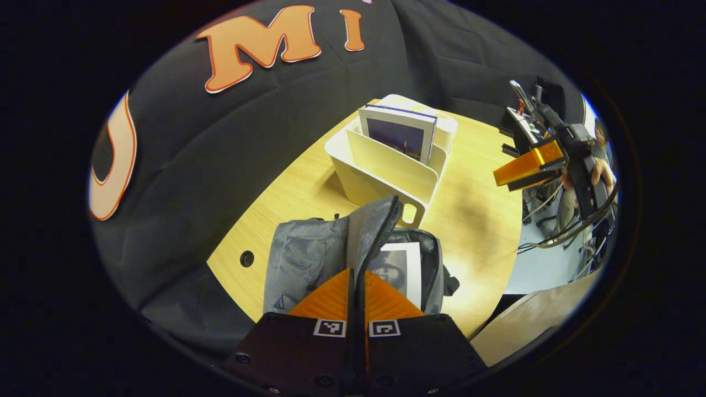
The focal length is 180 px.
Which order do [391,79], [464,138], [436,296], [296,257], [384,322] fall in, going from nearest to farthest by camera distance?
[384,322] < [436,296] < [296,257] < [464,138] < [391,79]

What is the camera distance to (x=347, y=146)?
0.399 meters

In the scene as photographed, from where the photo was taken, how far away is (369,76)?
0.647 meters

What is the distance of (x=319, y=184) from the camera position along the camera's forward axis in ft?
1.745

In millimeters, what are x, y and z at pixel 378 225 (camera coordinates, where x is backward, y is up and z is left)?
(-150, -24, -22)

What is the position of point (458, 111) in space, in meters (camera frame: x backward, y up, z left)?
(-0.984, 0.757, -0.794)

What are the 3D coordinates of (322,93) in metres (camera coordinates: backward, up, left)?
(-0.504, 0.426, 0.105)

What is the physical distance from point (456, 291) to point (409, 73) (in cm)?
121.8

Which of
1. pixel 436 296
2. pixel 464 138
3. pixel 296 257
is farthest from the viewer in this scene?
pixel 464 138

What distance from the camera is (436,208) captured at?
426 millimetres

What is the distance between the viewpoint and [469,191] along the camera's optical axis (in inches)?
17.34

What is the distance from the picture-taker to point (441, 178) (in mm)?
478

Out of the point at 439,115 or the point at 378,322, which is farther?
the point at 439,115

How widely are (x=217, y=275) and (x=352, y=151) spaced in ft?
1.927

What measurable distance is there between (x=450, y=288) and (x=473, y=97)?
1.328 meters

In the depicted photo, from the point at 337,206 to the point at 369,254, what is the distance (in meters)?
0.348

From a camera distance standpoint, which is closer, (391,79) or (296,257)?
(296,257)

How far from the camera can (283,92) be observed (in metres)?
0.378

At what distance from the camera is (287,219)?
47.4 cm

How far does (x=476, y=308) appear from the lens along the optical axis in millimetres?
259

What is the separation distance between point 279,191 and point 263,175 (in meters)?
0.081

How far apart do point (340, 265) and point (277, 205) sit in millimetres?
291

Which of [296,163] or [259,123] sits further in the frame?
[296,163]
